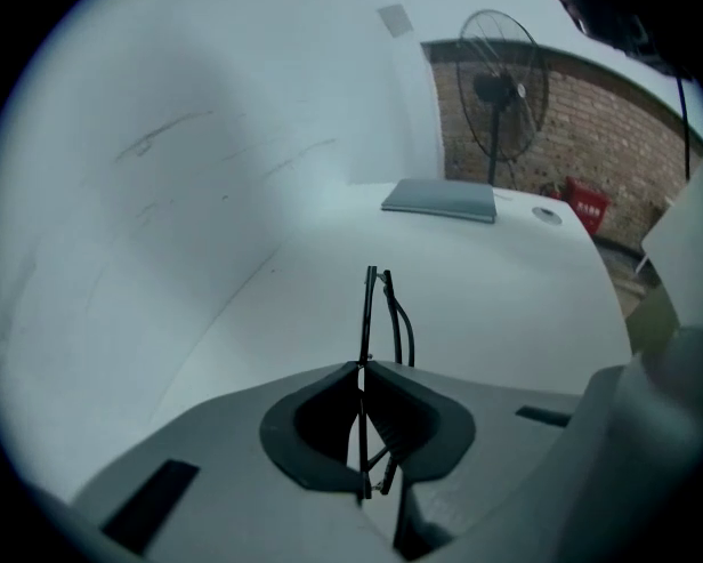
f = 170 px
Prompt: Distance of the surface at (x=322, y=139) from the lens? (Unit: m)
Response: 0.373 meters

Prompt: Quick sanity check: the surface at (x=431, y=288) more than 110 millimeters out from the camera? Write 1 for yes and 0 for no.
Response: 1

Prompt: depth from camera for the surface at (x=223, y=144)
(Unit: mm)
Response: 202 millimeters

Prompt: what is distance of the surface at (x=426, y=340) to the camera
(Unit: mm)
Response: 160 millimeters

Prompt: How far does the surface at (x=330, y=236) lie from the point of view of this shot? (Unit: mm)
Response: 320 millimeters

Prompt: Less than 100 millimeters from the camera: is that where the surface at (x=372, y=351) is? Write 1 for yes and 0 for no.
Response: 0

